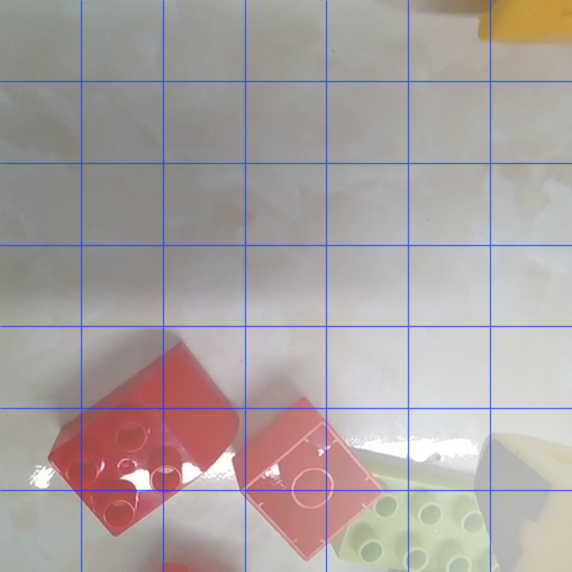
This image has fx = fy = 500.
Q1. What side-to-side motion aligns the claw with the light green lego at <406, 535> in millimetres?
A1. Around 58 mm right.

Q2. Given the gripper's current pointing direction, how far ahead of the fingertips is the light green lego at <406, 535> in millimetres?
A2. It's 40 mm.

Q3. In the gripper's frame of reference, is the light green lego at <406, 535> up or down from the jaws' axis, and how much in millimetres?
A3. Approximately 78 mm down.

